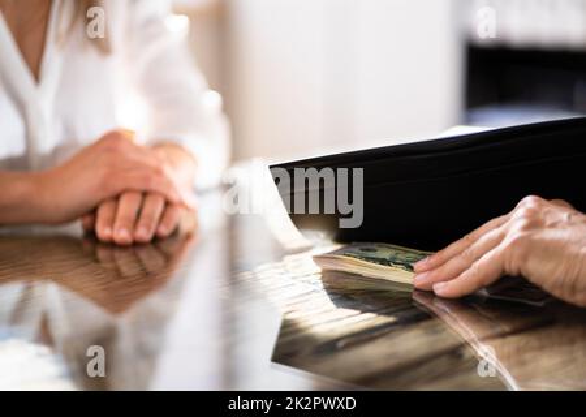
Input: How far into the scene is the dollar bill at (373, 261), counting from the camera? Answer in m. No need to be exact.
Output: 1.21m from the camera.
